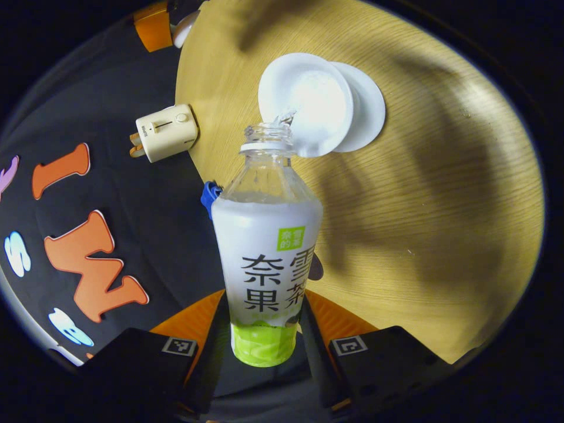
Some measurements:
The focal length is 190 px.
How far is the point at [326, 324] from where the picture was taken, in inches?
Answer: 3.5 inches
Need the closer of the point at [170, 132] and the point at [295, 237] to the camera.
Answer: the point at [295, 237]
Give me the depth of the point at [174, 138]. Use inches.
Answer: 16.7 inches
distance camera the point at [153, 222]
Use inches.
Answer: 20.7 inches
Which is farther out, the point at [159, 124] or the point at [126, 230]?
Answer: the point at [126, 230]
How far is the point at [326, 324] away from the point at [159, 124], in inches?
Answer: 22.1 inches
